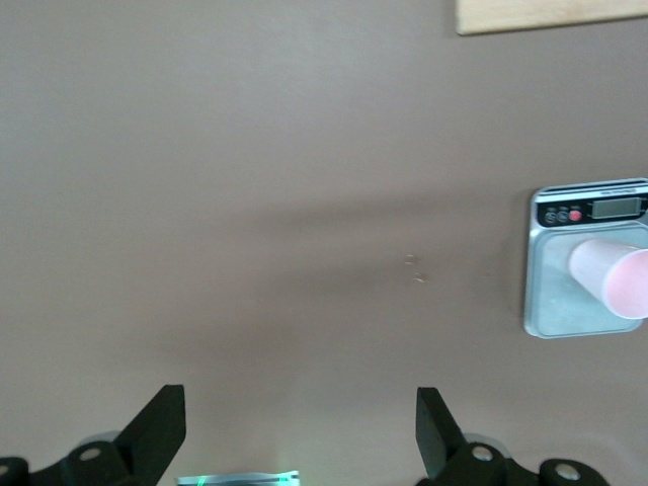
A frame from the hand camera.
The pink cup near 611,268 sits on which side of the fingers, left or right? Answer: right
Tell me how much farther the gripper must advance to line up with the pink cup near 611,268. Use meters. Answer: around 0.238 m
